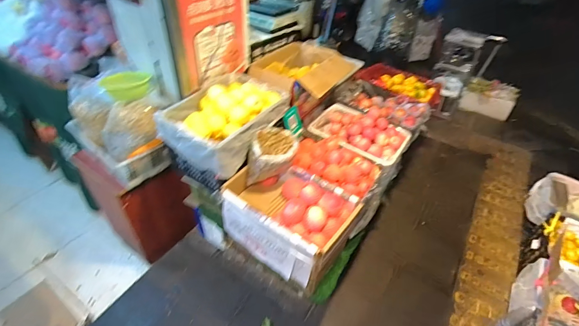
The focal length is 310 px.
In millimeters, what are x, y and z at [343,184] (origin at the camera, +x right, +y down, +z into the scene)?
(224, 90, 1280)

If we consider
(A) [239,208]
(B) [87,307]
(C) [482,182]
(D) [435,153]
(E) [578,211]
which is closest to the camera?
(A) [239,208]

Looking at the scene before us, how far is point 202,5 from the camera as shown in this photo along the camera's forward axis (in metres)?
1.219

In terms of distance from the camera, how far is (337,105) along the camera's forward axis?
1739 mm

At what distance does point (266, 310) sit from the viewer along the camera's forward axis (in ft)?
4.658

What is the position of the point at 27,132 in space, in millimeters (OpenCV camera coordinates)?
(-1332, -157, 1560)

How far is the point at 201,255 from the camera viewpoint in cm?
155.7

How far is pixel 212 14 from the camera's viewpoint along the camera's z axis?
4.203ft

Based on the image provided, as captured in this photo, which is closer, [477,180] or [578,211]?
[578,211]

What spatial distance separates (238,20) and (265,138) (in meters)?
0.586

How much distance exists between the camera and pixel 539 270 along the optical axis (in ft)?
4.706

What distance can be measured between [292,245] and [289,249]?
0.059 metres

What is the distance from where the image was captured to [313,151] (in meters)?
1.399

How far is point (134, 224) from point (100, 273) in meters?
0.328

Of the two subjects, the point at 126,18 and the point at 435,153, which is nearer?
the point at 126,18

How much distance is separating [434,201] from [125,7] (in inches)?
75.78

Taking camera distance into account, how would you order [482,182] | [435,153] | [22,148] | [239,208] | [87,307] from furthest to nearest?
[435,153] > [482,182] > [22,148] > [87,307] > [239,208]

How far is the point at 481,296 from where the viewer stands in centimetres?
160.1

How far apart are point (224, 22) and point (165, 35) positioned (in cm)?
29.6

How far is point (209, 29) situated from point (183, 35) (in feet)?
0.507

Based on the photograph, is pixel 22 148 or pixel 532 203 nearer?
pixel 22 148

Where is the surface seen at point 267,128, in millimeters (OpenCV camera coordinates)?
(-95, -148, 1305)

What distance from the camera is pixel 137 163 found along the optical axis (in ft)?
4.051
